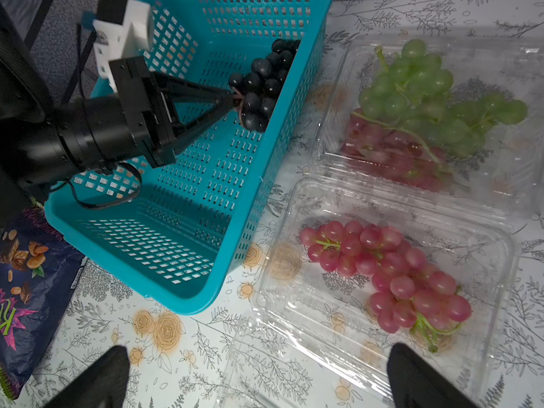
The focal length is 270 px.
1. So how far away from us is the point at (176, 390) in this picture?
Roughly 304 millimeters.
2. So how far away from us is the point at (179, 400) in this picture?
Roughly 300 millimeters.
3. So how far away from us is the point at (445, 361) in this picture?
Roughly 237 millimeters.
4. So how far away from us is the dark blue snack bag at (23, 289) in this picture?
Roughly 361 millimeters.
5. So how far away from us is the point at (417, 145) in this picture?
Roughly 240 millimeters.
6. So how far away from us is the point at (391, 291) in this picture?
Roughly 234 millimeters.
